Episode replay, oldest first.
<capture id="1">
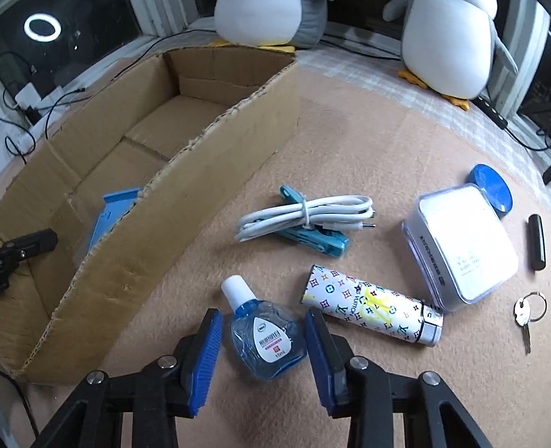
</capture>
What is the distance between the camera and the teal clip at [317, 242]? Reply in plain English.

About 13.5 centimeters.

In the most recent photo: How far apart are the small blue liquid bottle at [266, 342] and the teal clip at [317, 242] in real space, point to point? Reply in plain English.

About 6.1 centimeters apart.

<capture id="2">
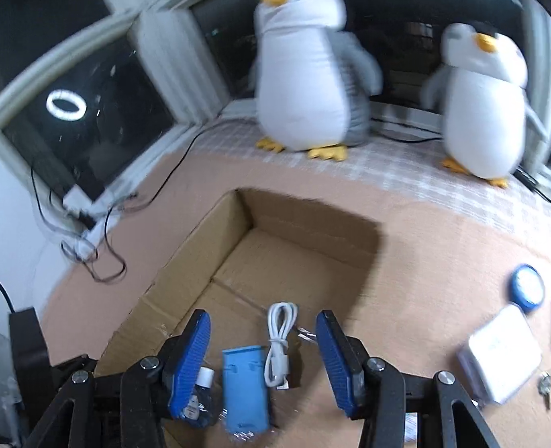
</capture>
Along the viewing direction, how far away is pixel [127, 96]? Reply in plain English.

Estimated at 46.3 centimeters.

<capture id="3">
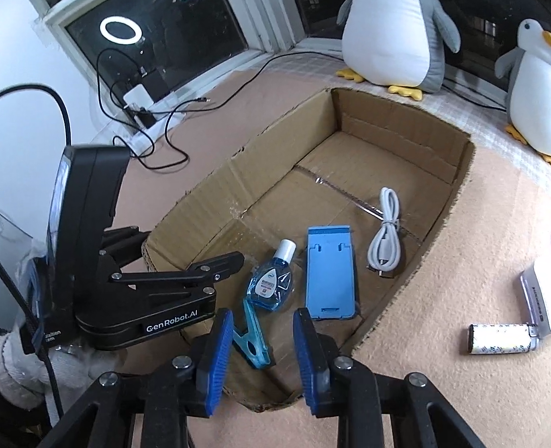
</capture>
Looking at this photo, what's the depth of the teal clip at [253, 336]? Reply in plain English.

About 16.9 centimeters.

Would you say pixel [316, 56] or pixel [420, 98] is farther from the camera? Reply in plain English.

It's pixel [316, 56].

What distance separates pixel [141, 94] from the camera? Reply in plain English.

It's roughly 38.9 centimeters from the lens.

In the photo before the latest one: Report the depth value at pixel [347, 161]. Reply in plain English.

Roughly 34.2 centimeters.

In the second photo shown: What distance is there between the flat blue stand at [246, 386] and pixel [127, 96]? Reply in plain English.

About 62.8 centimeters, straight-line.

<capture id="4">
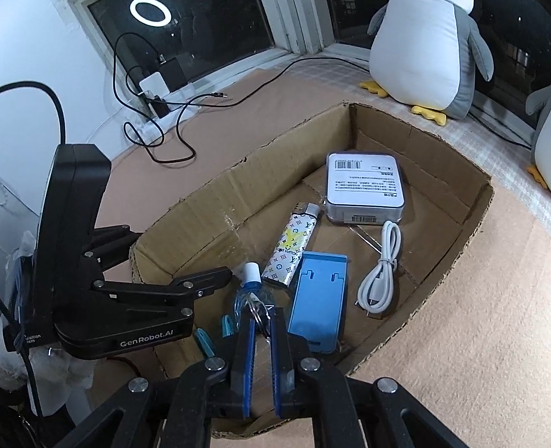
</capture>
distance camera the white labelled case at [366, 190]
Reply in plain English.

19.7 centimeters from the camera.

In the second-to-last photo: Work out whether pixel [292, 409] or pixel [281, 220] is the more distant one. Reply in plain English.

Pixel [281, 220] is further away.

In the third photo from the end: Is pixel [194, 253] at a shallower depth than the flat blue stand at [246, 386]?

No

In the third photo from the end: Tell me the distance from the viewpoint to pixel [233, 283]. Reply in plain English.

25.2 centimeters or so.

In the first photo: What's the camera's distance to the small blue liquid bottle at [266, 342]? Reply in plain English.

It's about 10.1 centimeters away.

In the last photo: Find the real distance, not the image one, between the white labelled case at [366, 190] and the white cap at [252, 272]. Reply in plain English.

It comes to 11.5 centimeters.

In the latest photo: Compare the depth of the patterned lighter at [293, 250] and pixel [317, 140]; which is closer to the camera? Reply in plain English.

That's the patterned lighter at [293, 250].

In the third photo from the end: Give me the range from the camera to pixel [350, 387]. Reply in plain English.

6.1 centimeters from the camera.

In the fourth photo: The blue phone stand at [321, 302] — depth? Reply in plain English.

Around 17.3 centimeters.

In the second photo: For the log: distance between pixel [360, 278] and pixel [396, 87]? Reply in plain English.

34.5 centimeters or so.

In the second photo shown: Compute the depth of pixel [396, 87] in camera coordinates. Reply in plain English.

34.8 centimeters or so.

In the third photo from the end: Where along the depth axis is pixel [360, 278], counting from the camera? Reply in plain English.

The camera is 21.7 centimeters from pixel [360, 278].

